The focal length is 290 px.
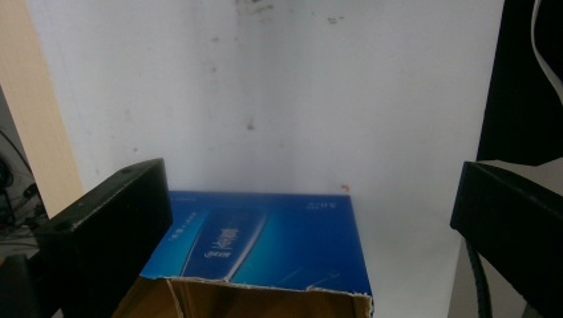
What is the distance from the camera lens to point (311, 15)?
0.296m

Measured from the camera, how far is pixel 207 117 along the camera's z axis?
344 millimetres

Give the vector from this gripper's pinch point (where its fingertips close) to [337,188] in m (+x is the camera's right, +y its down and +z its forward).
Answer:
(0.060, 0.029, 0.243)

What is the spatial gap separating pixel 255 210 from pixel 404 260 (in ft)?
0.703

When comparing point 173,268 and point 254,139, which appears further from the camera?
point 254,139

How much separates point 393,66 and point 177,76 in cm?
24.0

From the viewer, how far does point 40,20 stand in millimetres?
329

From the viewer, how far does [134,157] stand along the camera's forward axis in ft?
1.225

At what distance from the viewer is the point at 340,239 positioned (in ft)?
0.879

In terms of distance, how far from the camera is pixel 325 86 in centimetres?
31.8

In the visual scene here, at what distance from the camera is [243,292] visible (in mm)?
331

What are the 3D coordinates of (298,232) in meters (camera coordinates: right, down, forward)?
(0.016, 0.071, 0.280)

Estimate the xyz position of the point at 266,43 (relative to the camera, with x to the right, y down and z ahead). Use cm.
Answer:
(-1.7, -12.5, 30.9)

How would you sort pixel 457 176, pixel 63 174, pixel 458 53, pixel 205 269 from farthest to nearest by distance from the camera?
1. pixel 63 174
2. pixel 457 176
3. pixel 458 53
4. pixel 205 269

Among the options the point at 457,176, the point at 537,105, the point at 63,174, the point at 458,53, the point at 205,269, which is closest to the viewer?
the point at 205,269

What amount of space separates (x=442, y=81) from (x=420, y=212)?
15.8 cm

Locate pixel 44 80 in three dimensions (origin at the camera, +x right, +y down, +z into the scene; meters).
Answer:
(-0.307, -0.103, 0.369)

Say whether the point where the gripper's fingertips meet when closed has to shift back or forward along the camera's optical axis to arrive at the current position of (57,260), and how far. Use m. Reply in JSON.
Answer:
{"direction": "back", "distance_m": 0.056}

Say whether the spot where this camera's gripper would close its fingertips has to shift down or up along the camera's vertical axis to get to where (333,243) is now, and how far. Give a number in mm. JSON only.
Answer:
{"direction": "down", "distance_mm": 69}

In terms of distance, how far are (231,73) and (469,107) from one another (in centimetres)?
26.2

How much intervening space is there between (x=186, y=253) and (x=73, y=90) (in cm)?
26.2

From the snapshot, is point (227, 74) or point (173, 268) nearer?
point (173, 268)

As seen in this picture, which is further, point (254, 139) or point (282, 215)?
point (254, 139)

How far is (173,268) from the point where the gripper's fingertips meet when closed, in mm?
174

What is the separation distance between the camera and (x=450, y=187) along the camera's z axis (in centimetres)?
34.0

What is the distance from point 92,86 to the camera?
348mm

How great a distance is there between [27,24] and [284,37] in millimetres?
315
